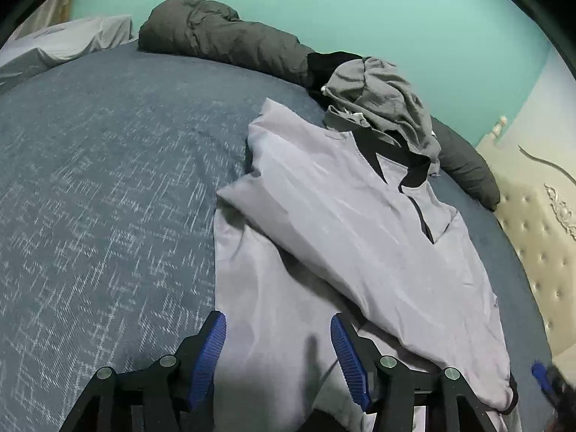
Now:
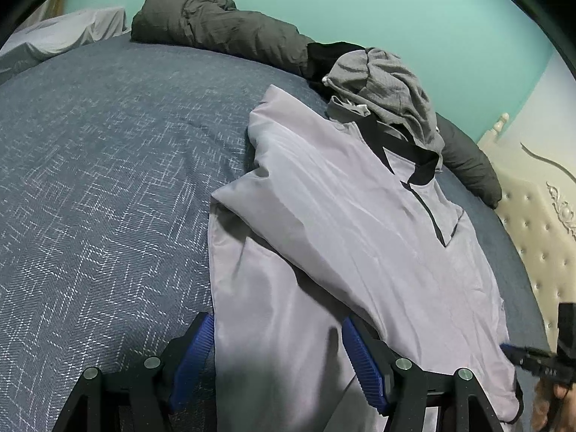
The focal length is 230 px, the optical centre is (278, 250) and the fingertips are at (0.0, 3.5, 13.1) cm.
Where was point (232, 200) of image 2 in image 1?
[232, 195]
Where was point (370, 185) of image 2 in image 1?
[357, 184]
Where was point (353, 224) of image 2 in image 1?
[337, 216]
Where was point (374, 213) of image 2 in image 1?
[357, 207]
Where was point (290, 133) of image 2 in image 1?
[281, 140]
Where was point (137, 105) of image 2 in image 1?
[152, 115]
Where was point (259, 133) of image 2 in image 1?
[255, 142]
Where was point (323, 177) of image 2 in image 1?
[309, 176]
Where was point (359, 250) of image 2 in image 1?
[343, 239]
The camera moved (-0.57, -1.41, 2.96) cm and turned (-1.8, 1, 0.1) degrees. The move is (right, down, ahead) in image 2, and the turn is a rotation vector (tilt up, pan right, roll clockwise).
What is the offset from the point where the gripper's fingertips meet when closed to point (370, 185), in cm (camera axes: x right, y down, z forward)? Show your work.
In image 1: (357, 184)
Lens distortion: too large to triangulate
Depth by eye ~ 20.4 cm
Right of the camera ~ 9.0 cm
Down from the camera ~ -6.3 cm
Offset = (right, down, depth) - fingertips = (9.0, -6.3, 20.4) - (0.0, 3.5, 13.1) = (9.0, -9.8, 7.3) cm
Between the fingers? no
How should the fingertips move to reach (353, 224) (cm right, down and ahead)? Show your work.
In image 1: (337, 216)
Lens distortion: small
Corrected for the turn = (337, 216) rotated by (1.8, -1, -0.1) degrees = (333, 209)
Shift in x = 333 - 353 = -20 px
Pixels from centre = 333 - 278 = 55 px
Depth = (focal length * move right - pixels from centre * move ahead) / shift = (230 * (-0.57) - 55 * 2.96) / (-20) = (-131.1 - 162.8) / (-20) = -293.9 / (-20) = 14.7 cm
Right of the camera ~ 5.0 cm
Down from the camera ~ -1.7 cm
Offset = (right, down, depth) - fingertips = (5.0, -1.7, 14.7) - (0.0, 3.5, 13.1) = (5.0, -5.2, 1.6) cm
Between the fingers? no
